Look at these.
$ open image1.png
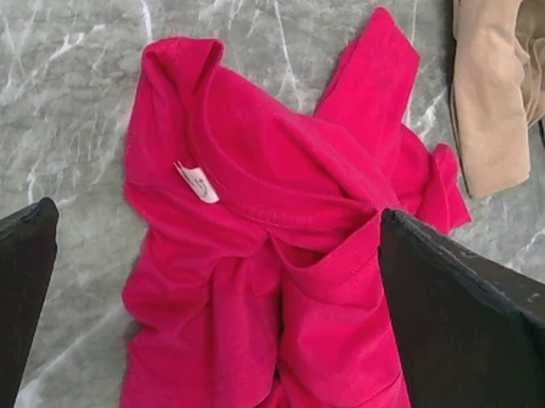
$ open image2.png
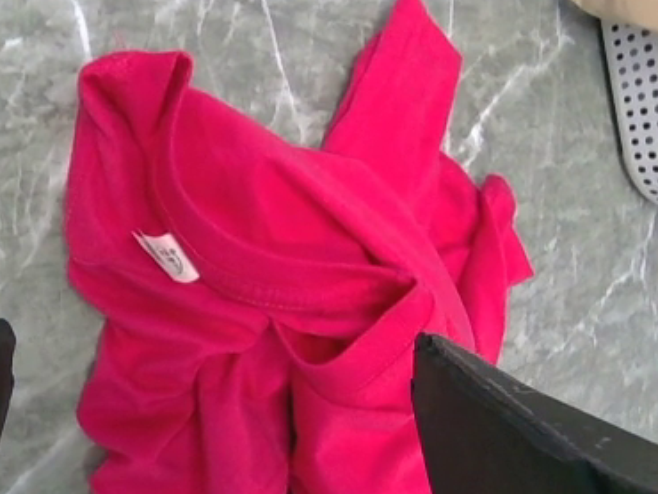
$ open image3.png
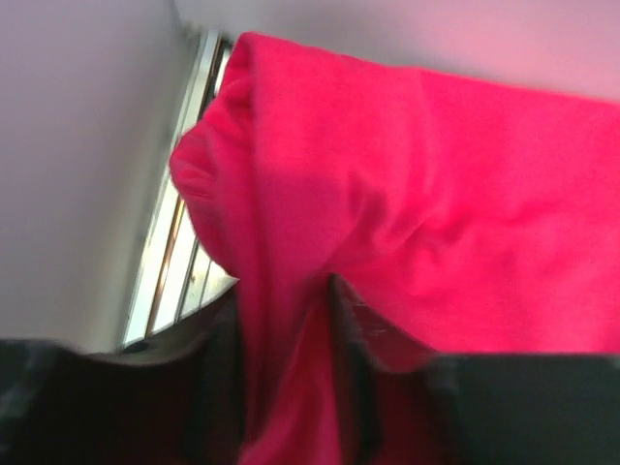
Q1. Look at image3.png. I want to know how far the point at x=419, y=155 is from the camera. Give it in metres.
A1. 0.16 m.

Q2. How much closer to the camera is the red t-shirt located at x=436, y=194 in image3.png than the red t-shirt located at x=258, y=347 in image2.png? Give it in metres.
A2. 0.15 m.

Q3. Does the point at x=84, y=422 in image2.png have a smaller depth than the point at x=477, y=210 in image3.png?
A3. No.

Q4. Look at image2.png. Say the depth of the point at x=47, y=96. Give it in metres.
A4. 0.29 m.

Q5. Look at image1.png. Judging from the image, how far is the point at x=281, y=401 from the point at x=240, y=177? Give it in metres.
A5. 0.14 m.

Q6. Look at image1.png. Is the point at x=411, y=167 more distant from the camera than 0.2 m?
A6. Yes.

